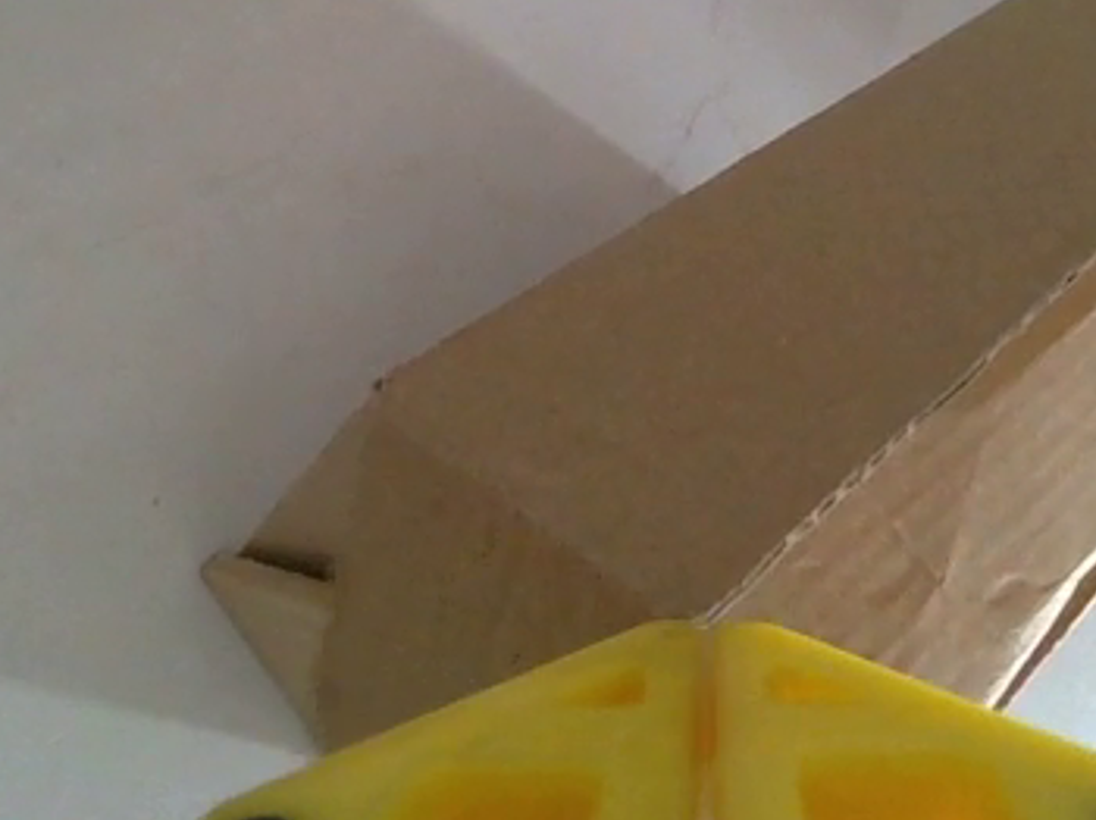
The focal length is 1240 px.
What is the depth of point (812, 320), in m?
0.136
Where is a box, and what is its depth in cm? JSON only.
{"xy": [881, 392], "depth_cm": 12.4}
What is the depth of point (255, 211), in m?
0.272
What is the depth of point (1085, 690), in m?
0.367
